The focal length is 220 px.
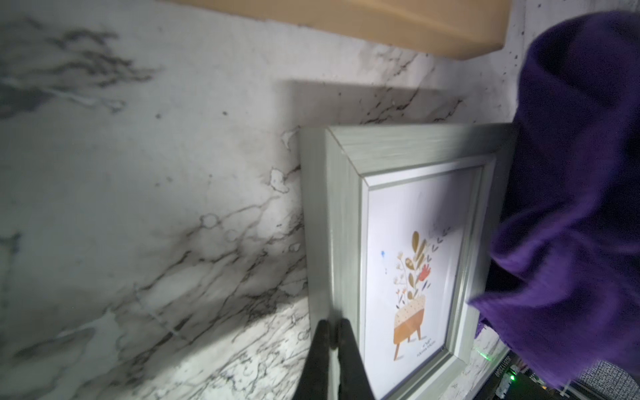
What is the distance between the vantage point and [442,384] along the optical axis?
15.6 centimetres

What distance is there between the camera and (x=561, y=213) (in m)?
0.079

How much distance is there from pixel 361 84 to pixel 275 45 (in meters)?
0.037

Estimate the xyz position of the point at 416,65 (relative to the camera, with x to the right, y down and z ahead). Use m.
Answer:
(0.043, -0.059, 0.104)

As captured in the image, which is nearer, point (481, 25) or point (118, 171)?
point (118, 171)

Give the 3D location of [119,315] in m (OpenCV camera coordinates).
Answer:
(-0.062, 0.032, 0.068)

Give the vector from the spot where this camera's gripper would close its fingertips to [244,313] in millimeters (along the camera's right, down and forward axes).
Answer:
(-33, -8, -4)

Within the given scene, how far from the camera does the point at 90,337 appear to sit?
0.066 meters

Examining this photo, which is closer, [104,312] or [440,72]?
[104,312]

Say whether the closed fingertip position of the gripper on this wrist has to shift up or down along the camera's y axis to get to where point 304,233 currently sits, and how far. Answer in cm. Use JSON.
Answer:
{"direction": "up", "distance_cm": 3.7}

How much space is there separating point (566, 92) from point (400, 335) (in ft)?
0.402

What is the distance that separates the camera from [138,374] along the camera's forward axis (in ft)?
0.247

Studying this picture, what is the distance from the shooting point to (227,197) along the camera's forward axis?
0.248 ft

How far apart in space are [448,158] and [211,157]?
92 millimetres

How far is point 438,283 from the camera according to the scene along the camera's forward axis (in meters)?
0.131

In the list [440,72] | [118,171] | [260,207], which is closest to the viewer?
[118,171]

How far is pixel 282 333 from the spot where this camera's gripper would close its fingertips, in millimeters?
23

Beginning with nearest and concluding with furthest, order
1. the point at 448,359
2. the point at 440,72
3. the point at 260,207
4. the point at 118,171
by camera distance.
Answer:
the point at 118,171
the point at 260,207
the point at 440,72
the point at 448,359

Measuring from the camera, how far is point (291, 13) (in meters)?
0.065

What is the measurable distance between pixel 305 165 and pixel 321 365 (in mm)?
59

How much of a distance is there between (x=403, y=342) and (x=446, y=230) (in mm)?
64

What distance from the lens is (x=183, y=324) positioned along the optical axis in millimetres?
79

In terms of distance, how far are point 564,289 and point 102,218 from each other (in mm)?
156

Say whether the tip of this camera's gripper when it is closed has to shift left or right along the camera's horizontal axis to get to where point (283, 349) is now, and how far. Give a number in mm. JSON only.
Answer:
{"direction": "left", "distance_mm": 20}

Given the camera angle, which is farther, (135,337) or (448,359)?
(448,359)

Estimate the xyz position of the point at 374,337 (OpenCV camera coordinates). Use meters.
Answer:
(0.025, 0.064, 0.112)

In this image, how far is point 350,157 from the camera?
7.0 cm
